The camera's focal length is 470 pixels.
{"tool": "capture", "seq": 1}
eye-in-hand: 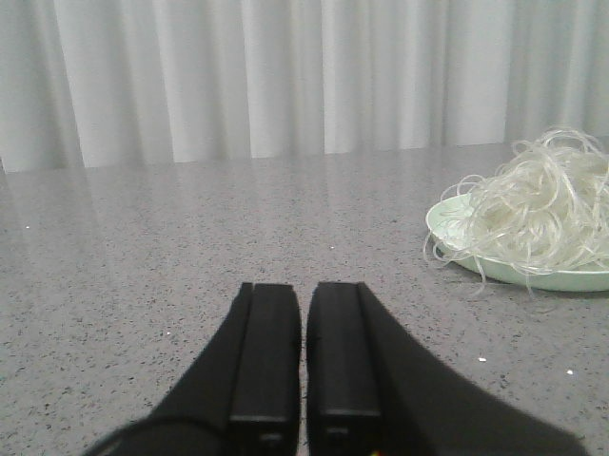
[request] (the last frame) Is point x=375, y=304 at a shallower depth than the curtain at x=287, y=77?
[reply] Yes
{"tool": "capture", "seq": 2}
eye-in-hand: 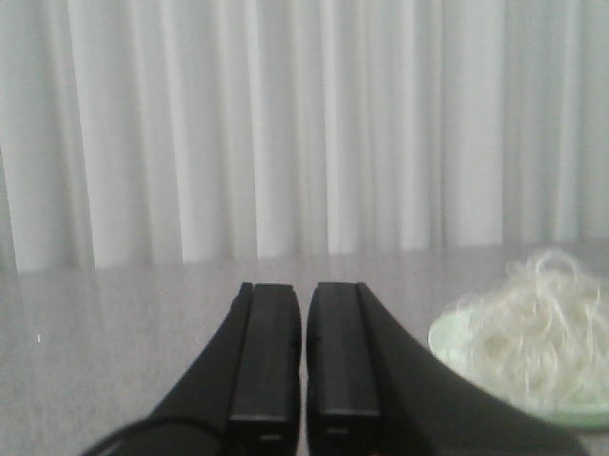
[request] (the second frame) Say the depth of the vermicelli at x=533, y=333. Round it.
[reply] That's 36 centimetres.
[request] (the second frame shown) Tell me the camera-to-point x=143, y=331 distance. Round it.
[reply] I'd say 53 centimetres.
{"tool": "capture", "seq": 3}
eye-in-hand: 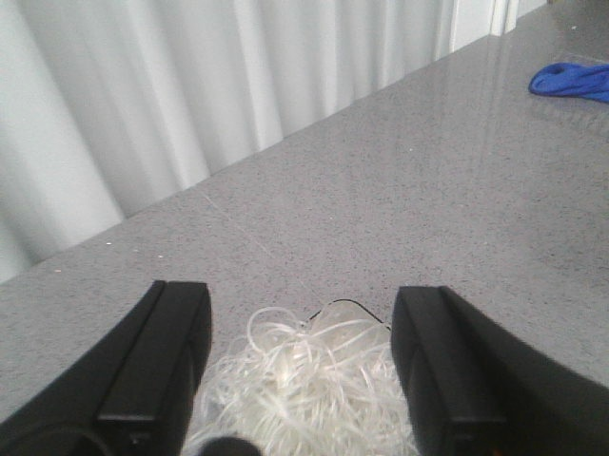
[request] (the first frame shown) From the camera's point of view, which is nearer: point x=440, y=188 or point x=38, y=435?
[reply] Closer: point x=38, y=435
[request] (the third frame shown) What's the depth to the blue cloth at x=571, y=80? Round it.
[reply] Its depth is about 73 centimetres.
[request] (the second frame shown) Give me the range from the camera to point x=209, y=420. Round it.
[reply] Around 7 centimetres.
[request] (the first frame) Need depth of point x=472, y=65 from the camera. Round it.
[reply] Its depth is about 77 centimetres.
